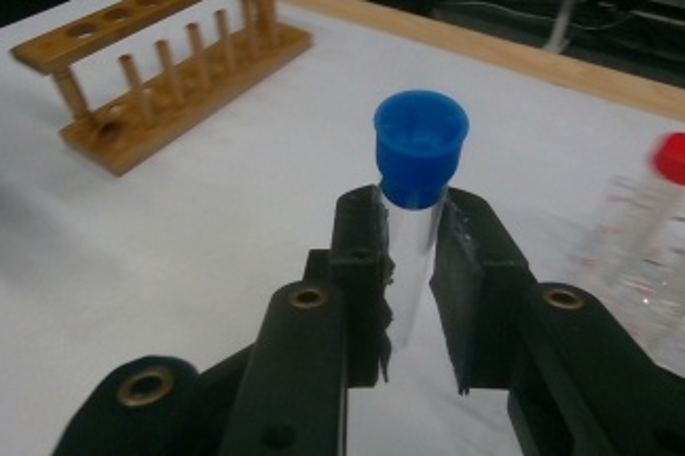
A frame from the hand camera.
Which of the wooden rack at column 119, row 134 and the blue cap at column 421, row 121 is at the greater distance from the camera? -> the wooden rack
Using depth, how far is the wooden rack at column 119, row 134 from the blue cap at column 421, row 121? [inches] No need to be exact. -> 14 in
